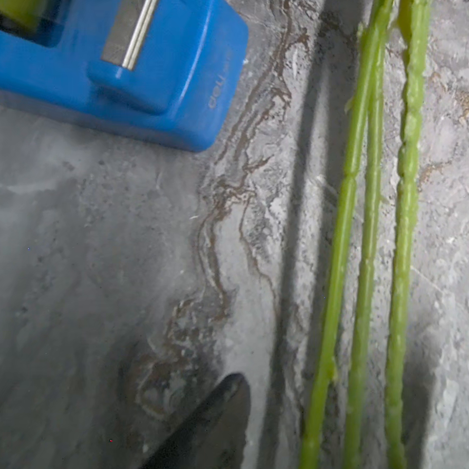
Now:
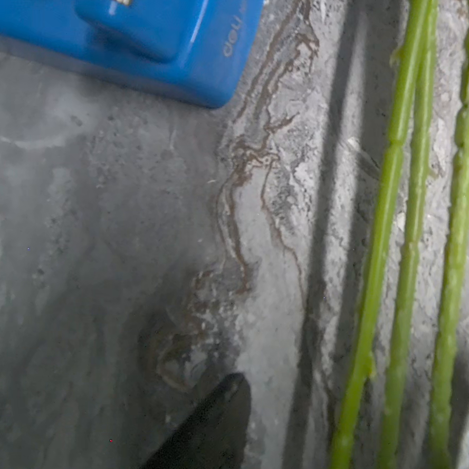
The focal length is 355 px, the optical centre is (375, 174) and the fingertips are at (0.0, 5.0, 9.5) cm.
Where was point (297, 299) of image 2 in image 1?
[271, 322]
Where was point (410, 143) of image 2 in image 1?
[364, 175]
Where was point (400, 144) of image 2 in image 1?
[353, 176]
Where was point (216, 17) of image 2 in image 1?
[203, 76]
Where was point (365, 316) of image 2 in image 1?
[327, 327]
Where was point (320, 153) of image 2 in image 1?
[292, 189]
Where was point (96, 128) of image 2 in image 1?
[87, 172]
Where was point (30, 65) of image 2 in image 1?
[26, 116]
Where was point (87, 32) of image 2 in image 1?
[91, 90]
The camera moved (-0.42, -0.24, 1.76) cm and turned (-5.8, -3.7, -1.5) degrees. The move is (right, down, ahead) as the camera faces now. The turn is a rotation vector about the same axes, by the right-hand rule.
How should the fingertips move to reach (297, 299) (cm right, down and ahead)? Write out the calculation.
Same point in image 1: (271, 322)
Lens distortion: small, but non-square pixels can throw off triangulation
Estimated depth ~ 11.2 cm
Right of the camera ~ -2.5 cm
Down from the camera ~ 3.7 cm
Offset = (right, down, depth) - fingertips = (-2.5, 3.7, 11.2) - (0.0, 5.0, 9.5) = (-2.5, -1.3, 1.7) cm
Between the fingers? no
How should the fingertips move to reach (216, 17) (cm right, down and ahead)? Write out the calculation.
Same point in image 1: (203, 76)
Lens distortion: small, but non-square pixels can throw off triangulation
Estimated depth ~ 9.2 cm
Right of the camera ~ -4.1 cm
Down from the camera ~ -3.8 cm
Offset = (right, down, depth) - fingertips = (-4.1, -3.8, 9.2) - (0.0, 5.0, 9.5) = (-4.1, -8.8, -0.3) cm
Between the fingers? no
